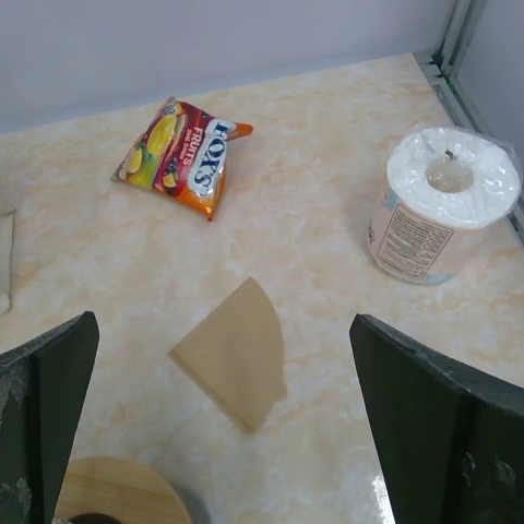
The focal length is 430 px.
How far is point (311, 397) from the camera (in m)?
0.392
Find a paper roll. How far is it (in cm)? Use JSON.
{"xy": [442, 202], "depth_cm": 34.5}
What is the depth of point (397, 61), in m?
0.598
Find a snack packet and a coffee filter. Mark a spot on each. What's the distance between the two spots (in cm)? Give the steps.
Snack packet: pixel (183, 153), depth ≈ 49.2 cm
Coffee filter: pixel (233, 350), depth ≈ 42.2 cm
Offset across the image ≈ 22.0 cm
Depth offset = 49.2 - 42.2 = 7.0 cm
Total distance = sqrt(offset across the image^2 + depth offset^2) = sqrt(22.0^2 + 7.0^2) = 23.1 cm
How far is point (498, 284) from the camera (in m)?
0.422
